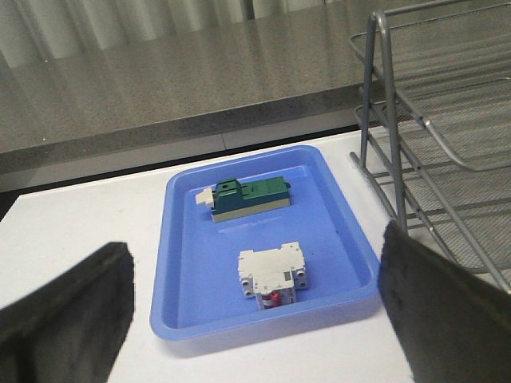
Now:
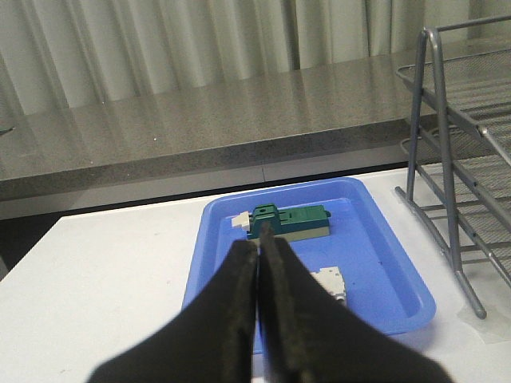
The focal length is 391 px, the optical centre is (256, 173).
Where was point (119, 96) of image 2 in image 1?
[63, 54]
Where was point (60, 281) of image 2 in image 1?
[29, 266]
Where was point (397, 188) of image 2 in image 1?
[351, 153]
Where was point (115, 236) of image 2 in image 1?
[79, 215]
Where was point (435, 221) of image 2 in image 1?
[384, 187]
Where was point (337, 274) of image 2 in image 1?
[297, 249]
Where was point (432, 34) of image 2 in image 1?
[380, 19]
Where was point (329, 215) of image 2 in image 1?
[289, 186]
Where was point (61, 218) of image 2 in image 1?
[20, 197]
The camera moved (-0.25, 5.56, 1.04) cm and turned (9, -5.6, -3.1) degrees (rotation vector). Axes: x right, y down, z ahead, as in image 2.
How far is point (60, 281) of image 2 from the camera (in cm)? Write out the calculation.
Same point in image 1: (29, 266)
Lens distortion: small
With the camera's turn undone = (29, 266) rotated by (-9, 5.6, 3.1) degrees = (62, 316)
Shift in y = 316 − 281 = 35 px
Pixels from centre = 316 − 173 = 143 px
Depth = (focal length × move down − pixels from centre × move ahead) / shift = (391 × 5.56 − 143 × 1.04) / 35 = (2173.96 − 148.72) / 35 = 2025.24 / 35 = 57.9 cm
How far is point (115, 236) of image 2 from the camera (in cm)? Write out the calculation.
Same point in image 1: (79, 215)
Lens distortion: small
With the camera's turn undone = (79, 215) rotated by (-9, 5.6, 3.1) degrees = (116, 267)
Shift in y = 267 − 236 = 31 px
Pixels from centre = 267 − 173 = 94 px
Depth = (focal length × move down − pixels from centre × move ahead) / shift = (391 × 5.56 − 94 × 1.04) / 31 = (2173.96 − 97.76) / 31 = 2076.2 / 31 = 67.0 cm
